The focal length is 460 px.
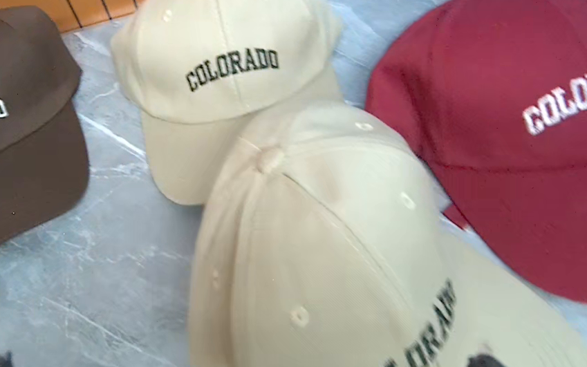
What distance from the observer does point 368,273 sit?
22.6cm

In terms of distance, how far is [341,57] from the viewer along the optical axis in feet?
1.449

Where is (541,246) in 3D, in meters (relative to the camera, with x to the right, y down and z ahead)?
(0.149, 0.033, 0.311)

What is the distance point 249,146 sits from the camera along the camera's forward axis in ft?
0.897

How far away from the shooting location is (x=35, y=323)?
0.325 metres

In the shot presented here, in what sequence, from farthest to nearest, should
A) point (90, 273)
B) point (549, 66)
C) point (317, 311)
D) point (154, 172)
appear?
point (154, 172), point (90, 273), point (549, 66), point (317, 311)

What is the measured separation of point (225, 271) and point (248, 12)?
0.661ft

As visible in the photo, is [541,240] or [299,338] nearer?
[299,338]

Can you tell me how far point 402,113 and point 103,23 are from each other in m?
0.382

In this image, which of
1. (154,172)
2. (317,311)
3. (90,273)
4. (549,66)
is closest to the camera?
(317,311)

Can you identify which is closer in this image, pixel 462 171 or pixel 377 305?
pixel 377 305

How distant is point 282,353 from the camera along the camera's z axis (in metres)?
0.228

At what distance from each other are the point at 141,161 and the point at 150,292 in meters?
0.113

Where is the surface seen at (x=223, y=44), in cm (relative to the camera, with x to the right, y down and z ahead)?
(-5.6, -10.4, 35.3)

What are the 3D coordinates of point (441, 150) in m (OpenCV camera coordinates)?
(0.104, -0.025, 0.349)

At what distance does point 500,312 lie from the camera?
1.015 ft

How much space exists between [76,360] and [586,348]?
0.311m

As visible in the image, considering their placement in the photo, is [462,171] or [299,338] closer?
[299,338]

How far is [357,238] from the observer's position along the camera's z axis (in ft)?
0.747

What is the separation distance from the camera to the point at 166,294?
33.1cm

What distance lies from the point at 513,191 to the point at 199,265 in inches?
8.15

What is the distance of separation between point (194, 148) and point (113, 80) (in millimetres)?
143

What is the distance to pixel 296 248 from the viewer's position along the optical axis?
0.229 m
